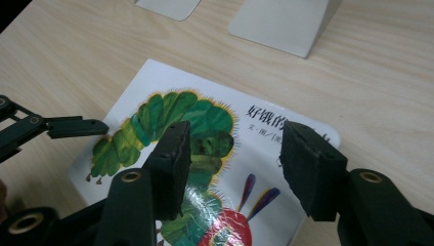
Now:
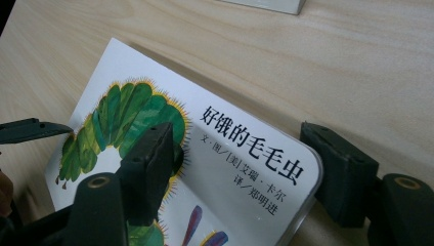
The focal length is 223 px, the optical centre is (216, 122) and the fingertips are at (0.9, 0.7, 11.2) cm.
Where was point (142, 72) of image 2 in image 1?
[186, 83]
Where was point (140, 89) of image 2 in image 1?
[185, 96]
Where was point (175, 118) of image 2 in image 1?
[222, 115]
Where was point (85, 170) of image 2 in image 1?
[126, 164]
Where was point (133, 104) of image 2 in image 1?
[178, 107]
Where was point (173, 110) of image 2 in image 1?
[220, 109]
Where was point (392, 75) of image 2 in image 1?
[365, 102]
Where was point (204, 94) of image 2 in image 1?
[247, 97]
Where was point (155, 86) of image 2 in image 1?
[200, 94]
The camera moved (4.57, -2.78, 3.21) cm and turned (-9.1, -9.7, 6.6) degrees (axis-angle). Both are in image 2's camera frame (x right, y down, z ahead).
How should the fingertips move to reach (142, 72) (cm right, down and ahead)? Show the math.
Match in image 1: (186, 83)
Lens distortion: small
With the camera's turn undone = (186, 83) rotated by (9.1, 9.7, -6.6) degrees = (217, 47)
Parallax in x = 217 - 142 = 75 px
Pixels from centre = 217 - 216 = 1 px
Depth = (focal length * move right - pixels from centre * move ahead) / parallax = (223 * 4.57 - 1 * 3.21) / 75 = (1019.11 - 3.21) / 75 = 1015.9 / 75 = 13.5 cm
Right of the camera = (x - centre x) * depth / focal length = (142 - 216) * 13.5 / 223 = -4.5 cm
Down from the camera = (y - centre y) * depth / focal length = (72 - 122) * 13.5 / 223 = -3.0 cm
From the fingertips = (right, down, depth) - fingertips = (-4.5, -3.0, 13.5) - (0.9, 0.7, 11.2) = (-5.4, -3.7, 2.3) cm
Would the fingertips close on that exact spot? no
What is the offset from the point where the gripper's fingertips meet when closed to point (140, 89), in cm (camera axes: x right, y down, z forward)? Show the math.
Match in image 1: (185, 96)
Lens distortion: small
With the camera's turn undone = (185, 96) rotated by (9.1, 9.7, -6.6) degrees = (218, 61)
Parallax in x = 218 - 140 = 78 px
Pixels from centre = 218 - 216 = 2 px
Depth = (focal length * move right - pixels from centre * move ahead) / parallax = (223 * 4.57 - 2 * 3.21) / 78 = (1019.11 - 6.42) / 78 = 1012.69 / 78 = 13.0 cm
Right of the camera = (x - centre x) * depth / focal length = (140 - 216) * 13.0 / 223 = -4.4 cm
Down from the camera = (y - centre y) * depth / focal length = (89 - 122) * 13.0 / 223 = -1.9 cm
From the fingertips = (right, down, depth) - fingertips = (-4.4, -1.9, 13.0) - (0.9, 0.7, 11.2) = (-5.3, -2.6, 1.8) cm
Would the fingertips close on that exact spot? no
